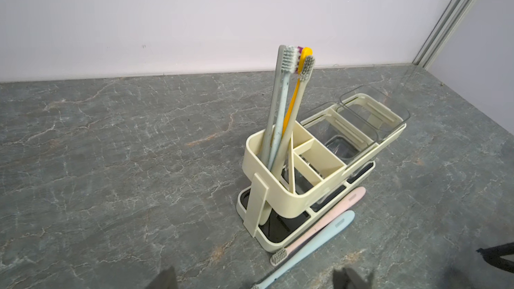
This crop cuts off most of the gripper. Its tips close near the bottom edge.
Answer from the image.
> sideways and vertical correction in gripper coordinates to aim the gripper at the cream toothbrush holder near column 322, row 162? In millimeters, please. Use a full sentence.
The sideways and vertical offset from the gripper's axis to the cream toothbrush holder near column 322, row 162 is 75 mm to the right and 34 mm down.
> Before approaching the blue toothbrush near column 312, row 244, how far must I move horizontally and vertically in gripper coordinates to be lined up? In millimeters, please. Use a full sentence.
In the gripper's frame, pointing the fingers straight at the blue toothbrush near column 312, row 244 calls for a shift of 75 mm to the right and 136 mm down.
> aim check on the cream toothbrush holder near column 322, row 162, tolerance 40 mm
No
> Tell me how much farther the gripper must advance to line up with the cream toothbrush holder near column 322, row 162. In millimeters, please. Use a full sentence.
Along the tool axis, the cream toothbrush holder near column 322, row 162 sits beyond the tool tip by 154 mm.
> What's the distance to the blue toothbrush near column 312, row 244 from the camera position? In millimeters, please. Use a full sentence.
The blue toothbrush near column 312, row 244 appears at a camera distance of 286 mm.
